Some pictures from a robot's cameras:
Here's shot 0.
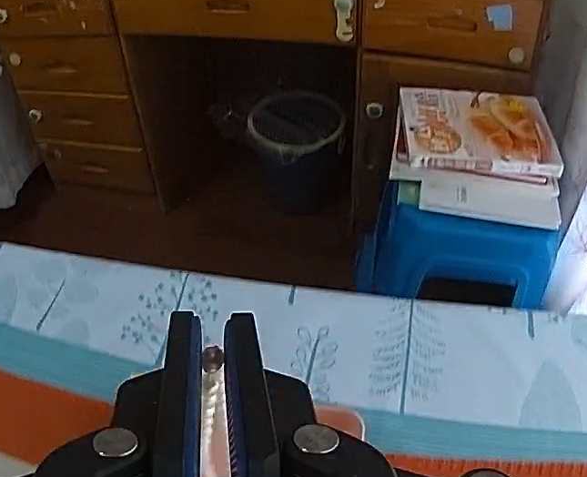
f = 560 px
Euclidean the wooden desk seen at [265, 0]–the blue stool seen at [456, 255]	0.56m.
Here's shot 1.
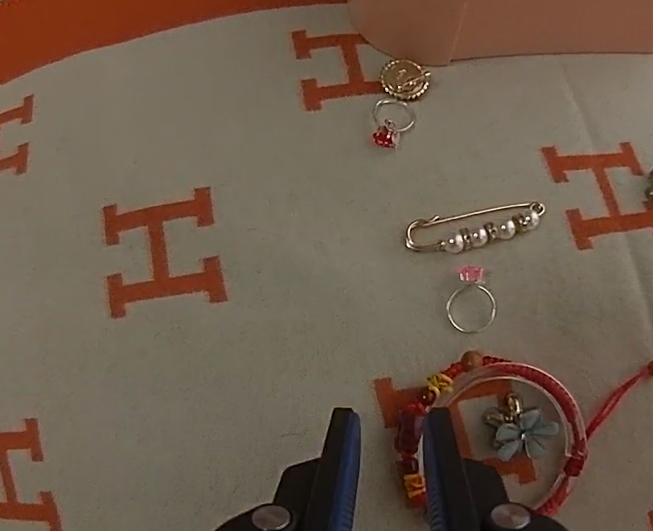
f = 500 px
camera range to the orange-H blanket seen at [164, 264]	0.17m.
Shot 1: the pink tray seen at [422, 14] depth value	0.17m.
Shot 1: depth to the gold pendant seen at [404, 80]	0.19m.
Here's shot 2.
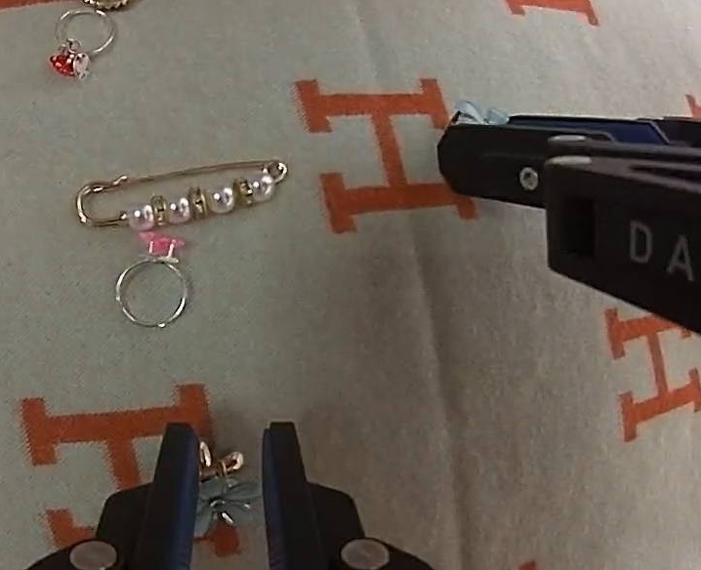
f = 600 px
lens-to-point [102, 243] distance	0.14m.
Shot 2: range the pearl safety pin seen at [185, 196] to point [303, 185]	0.03m.
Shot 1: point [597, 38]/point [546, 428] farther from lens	Point [597, 38].
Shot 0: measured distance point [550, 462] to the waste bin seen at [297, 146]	1.01m.
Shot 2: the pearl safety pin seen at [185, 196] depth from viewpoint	0.15m.
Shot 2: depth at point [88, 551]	0.07m.
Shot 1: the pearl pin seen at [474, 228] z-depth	0.17m.
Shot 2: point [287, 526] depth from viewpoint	0.08m.
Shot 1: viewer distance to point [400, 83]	0.19m.
